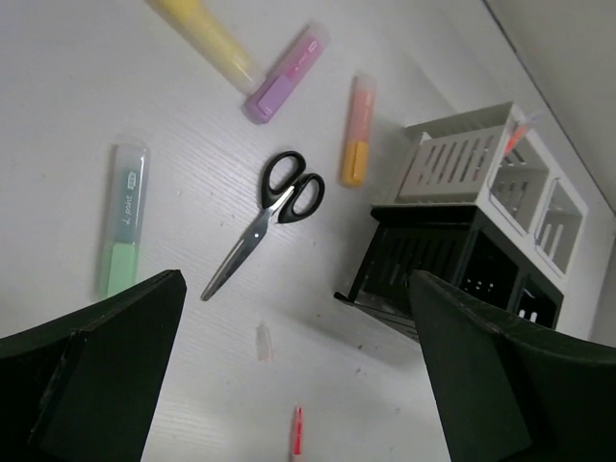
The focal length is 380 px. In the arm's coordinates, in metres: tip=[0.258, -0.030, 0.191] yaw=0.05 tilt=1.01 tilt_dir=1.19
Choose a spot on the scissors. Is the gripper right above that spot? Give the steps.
Scissors: at (279, 207)
Going straight down, the gripper lands at: (180, 255)
Error right in the image ≈ 0.090 m
Error up in the image ≈ 0.042 m
Image right, in the arm's axes = (cos(yaw), sin(yaw)) = (cos(0.05), sin(0.05)) = (0.999, 0.050)
Image up, in the arm's axes = (-sin(yaw), cos(yaw)) = (-0.050, 0.999)
Move = error right × image right + error up × image up = 0.090 × (0.999, 0.050) + 0.042 × (-0.050, 0.999) = (0.088, 0.046) m
Target = tip + move = (0.258, -0.030) + (0.088, 0.046) = (0.346, 0.016) m
Length of the move = √(0.088² + 0.046²) = 0.099 m
Lined up (within 0.02 m)? 0.099 ≥ 0.02, so no
